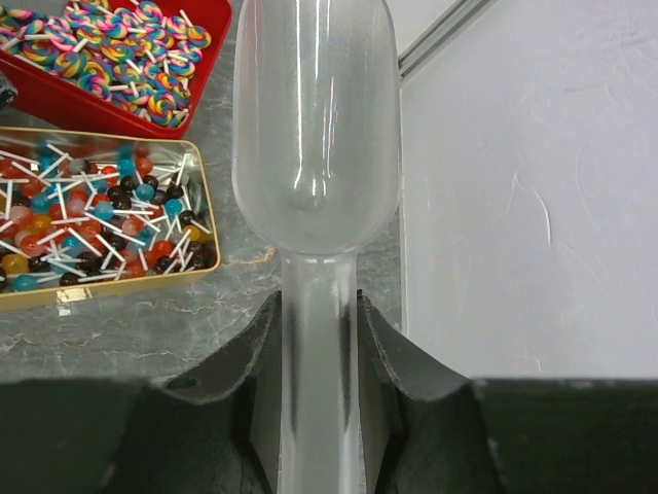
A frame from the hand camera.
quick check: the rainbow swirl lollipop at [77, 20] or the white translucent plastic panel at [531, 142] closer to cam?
rainbow swirl lollipop
